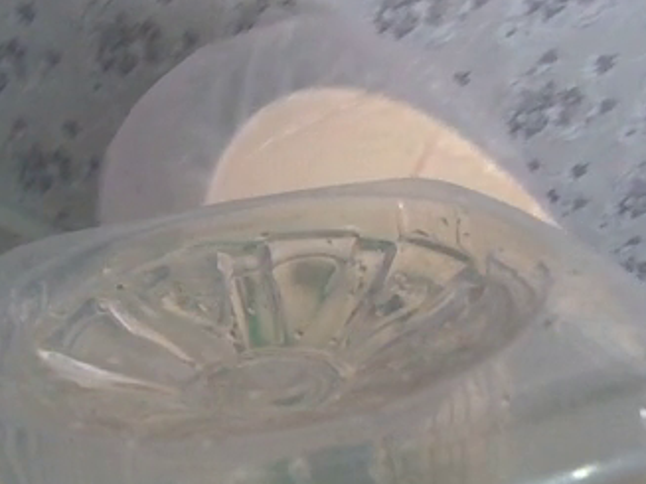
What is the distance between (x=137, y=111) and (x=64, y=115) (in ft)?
0.858

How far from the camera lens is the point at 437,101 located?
0.376 meters

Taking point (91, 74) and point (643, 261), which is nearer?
point (91, 74)

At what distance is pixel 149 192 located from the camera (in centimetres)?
25.7

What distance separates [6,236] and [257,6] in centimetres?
24.4

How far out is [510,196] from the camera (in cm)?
39.8

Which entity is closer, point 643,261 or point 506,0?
point 506,0

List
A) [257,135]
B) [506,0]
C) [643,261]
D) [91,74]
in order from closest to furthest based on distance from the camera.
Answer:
[257,135], [506,0], [91,74], [643,261]

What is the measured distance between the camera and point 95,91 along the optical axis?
508 millimetres

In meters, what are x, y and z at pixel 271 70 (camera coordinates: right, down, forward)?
(-0.019, -0.064, 0.294)

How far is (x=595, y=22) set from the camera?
0.457 meters

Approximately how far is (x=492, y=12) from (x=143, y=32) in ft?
0.682

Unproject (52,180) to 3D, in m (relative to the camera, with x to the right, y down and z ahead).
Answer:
(-0.196, -0.044, 0.563)

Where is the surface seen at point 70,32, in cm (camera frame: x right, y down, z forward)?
(-15.4, -12.7, 47.7)

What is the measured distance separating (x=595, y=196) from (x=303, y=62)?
32.1 centimetres

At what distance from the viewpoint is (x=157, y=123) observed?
0.894 feet

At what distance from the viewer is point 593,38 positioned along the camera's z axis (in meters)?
0.465

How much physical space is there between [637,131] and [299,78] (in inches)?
11.68

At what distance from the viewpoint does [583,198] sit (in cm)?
55.9

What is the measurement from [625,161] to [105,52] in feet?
1.144

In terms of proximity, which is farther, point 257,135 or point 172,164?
point 257,135

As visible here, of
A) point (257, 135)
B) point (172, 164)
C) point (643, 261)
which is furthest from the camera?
point (643, 261)

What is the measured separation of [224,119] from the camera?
26.8cm
